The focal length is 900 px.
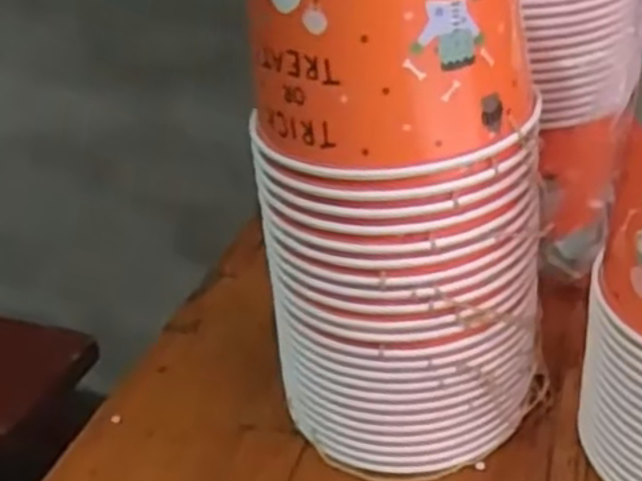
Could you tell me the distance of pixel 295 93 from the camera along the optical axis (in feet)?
1.464

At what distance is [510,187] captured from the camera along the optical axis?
0.464 metres

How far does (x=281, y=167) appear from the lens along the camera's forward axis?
0.474 m

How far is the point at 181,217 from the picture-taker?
1.118 m

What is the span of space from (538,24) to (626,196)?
6.92 inches

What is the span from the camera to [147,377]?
2.133 ft

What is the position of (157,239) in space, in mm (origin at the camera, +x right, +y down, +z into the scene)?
(-199, -2, 1133)

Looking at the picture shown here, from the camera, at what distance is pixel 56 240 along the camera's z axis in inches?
46.30

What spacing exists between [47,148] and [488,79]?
0.823m

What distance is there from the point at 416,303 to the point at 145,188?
27.97 inches

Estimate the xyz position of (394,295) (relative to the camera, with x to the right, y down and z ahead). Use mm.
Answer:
(39, 29, 476)

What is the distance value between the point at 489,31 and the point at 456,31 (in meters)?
0.022

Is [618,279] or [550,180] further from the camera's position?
[550,180]

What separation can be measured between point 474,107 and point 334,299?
0.133m

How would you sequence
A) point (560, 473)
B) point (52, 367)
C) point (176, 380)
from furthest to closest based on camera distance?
1. point (52, 367)
2. point (176, 380)
3. point (560, 473)

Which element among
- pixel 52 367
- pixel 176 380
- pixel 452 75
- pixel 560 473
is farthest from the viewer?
pixel 52 367

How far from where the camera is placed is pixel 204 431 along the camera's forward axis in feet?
1.953

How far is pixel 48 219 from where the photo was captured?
1.171 metres

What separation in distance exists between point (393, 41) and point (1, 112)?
837 millimetres

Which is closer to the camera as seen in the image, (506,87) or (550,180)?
(506,87)

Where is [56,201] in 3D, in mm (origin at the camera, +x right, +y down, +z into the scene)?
(-328, -48, 1161)

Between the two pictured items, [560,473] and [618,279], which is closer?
[618,279]

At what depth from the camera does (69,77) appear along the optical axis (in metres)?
1.101
